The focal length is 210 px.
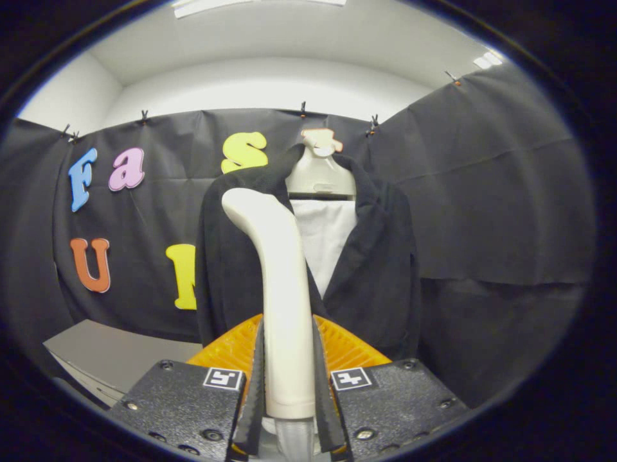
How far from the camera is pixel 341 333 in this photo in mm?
106

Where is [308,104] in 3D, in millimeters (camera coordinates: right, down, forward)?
(17, -728, 848)

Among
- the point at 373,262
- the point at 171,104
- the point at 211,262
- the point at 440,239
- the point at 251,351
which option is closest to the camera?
the point at 251,351

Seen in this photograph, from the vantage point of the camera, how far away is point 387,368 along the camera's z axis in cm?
6.2

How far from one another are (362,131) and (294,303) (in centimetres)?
109.2

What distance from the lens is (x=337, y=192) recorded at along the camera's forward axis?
0.367 meters

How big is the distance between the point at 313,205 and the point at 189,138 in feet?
2.408

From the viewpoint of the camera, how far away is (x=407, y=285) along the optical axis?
36.4 centimetres

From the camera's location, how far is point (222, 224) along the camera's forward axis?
0.961 ft

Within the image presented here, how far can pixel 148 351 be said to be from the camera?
317 mm

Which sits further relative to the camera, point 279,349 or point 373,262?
point 373,262

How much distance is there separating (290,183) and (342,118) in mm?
827

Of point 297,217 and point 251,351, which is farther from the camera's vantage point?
point 297,217

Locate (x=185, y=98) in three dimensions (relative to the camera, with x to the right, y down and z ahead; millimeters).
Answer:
(-573, -750, 652)

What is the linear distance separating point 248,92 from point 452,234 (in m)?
1.090

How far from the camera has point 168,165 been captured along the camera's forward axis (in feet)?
2.167

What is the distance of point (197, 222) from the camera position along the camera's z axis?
0.702m

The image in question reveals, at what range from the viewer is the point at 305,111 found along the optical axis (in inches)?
33.40

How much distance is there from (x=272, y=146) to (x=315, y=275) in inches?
27.55

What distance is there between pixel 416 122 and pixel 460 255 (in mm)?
562

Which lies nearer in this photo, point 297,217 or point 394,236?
point 297,217

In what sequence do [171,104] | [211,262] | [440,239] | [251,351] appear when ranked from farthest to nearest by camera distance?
[171,104] > [440,239] > [211,262] > [251,351]

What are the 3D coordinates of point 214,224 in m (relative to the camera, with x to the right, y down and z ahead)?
(-0.145, -0.011, 0.298)
